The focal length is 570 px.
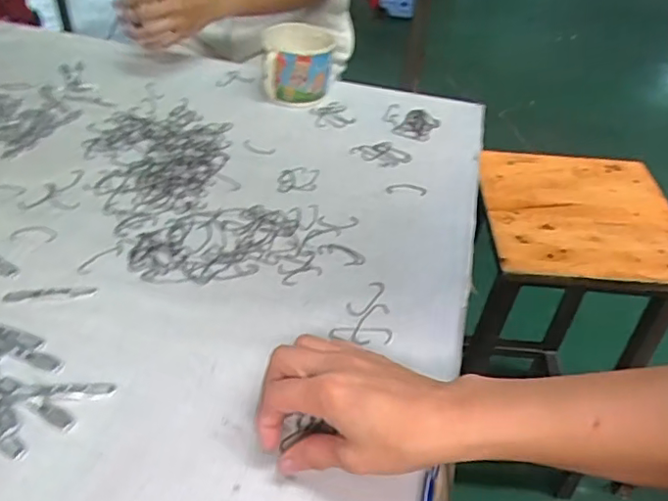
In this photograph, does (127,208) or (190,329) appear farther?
(127,208)

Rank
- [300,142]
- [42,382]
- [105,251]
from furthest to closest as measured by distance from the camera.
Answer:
[300,142] → [105,251] → [42,382]

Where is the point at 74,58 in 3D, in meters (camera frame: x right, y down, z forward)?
(-0.350, -0.260, 0.774)

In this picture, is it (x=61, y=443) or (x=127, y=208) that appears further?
(x=127, y=208)

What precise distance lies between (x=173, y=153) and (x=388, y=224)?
0.253 m

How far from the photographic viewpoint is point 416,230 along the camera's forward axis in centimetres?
56.4

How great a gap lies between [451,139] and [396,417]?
0.468 meters

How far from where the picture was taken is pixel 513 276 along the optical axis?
78.4 centimetres

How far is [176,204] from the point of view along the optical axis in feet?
1.862

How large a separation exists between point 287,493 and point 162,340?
0.514ft

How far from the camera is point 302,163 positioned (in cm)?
63.1

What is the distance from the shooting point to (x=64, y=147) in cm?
62.7

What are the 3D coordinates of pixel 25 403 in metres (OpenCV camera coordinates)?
(-0.211, 0.105, 0.393)

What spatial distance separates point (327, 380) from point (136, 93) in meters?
0.561

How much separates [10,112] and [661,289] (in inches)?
34.58

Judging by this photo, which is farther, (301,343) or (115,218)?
(115,218)

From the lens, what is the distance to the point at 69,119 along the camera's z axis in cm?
67.0

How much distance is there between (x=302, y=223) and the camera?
1.839ft

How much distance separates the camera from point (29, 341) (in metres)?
0.433

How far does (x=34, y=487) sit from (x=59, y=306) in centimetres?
15.1

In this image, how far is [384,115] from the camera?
737mm

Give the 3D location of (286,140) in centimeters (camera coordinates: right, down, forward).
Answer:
(-5.6, -12.9, 67.0)

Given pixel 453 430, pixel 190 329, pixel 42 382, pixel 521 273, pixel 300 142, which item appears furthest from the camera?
pixel 521 273
